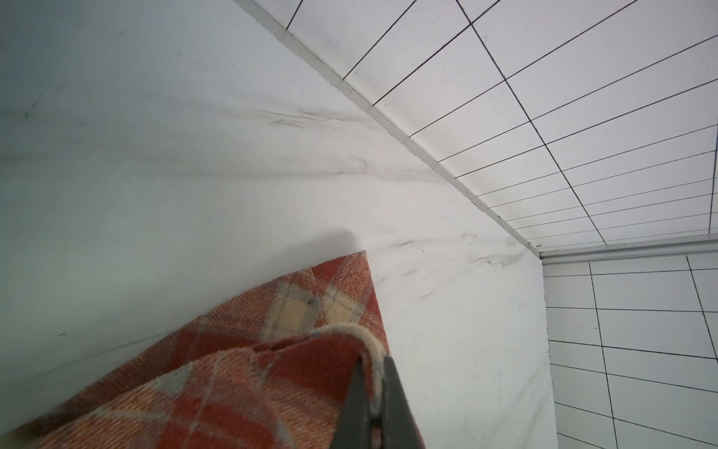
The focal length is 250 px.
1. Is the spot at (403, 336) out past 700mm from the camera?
No
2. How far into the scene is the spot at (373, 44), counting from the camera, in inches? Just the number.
10.7
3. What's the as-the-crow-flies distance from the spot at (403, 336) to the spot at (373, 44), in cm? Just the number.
30.9
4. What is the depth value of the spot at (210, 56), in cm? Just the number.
20.3
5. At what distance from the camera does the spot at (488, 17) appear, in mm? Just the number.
235
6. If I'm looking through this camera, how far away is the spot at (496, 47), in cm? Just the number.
25.7
